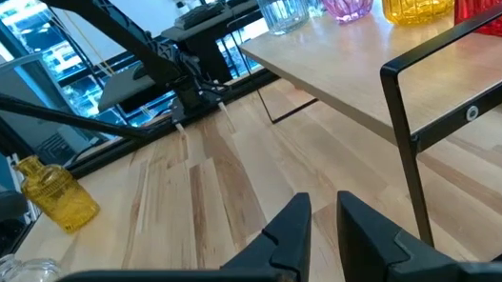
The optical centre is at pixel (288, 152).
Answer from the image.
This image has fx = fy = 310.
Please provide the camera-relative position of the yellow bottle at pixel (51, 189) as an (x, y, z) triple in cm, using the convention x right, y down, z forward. (-37.2, 5.7, 47.0)
